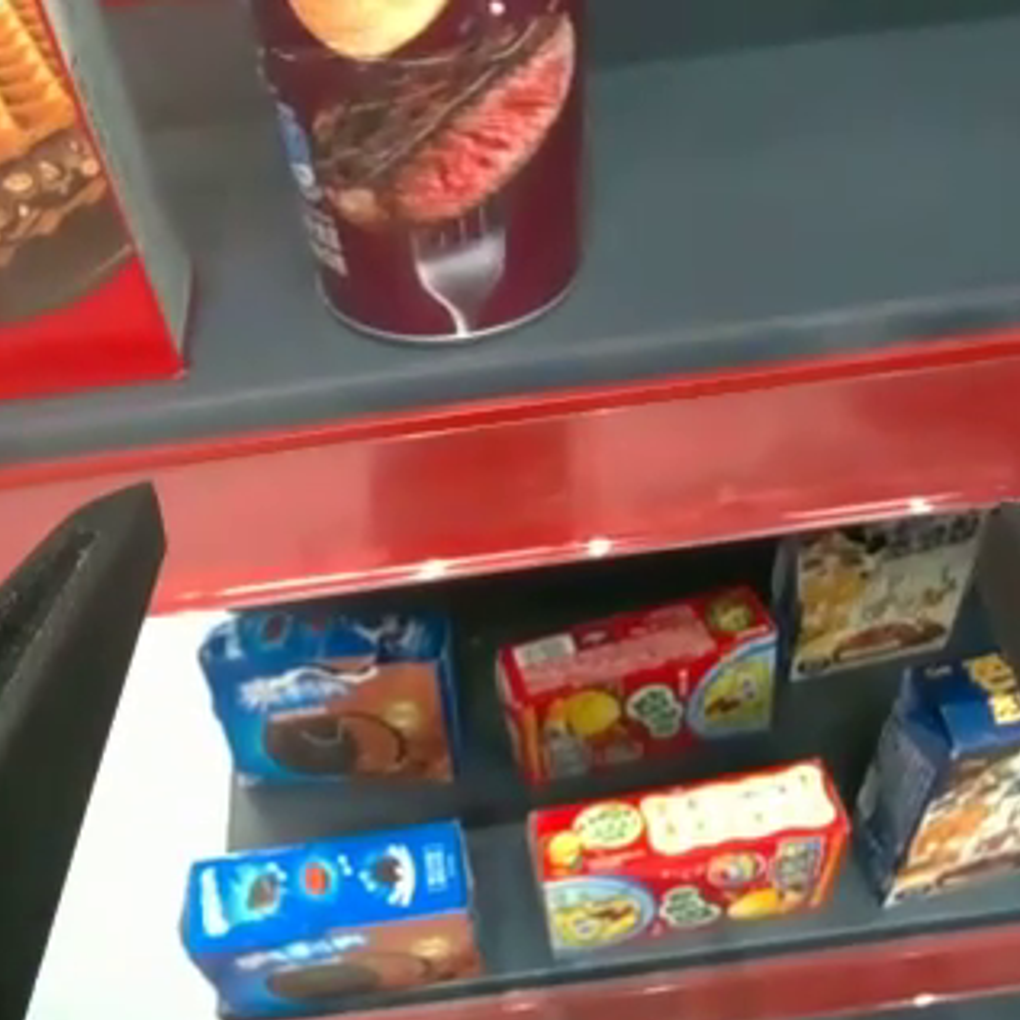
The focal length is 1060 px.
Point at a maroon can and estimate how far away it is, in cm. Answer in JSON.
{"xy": [426, 85], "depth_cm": 19.2}
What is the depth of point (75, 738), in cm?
10.2
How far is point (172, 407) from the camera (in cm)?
22.4
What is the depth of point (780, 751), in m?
0.573
